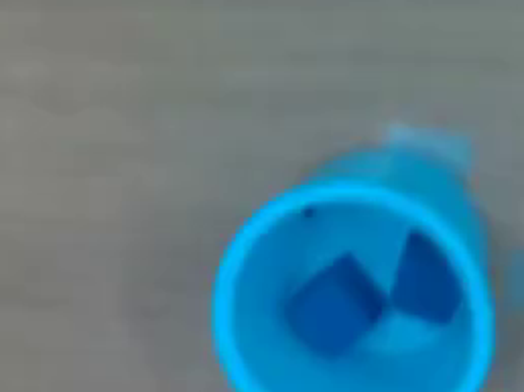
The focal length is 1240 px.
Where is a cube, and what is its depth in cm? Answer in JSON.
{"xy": [338, 303], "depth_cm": 47.8}
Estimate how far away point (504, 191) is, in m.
0.49
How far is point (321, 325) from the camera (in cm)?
48.2
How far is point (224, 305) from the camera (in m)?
0.43
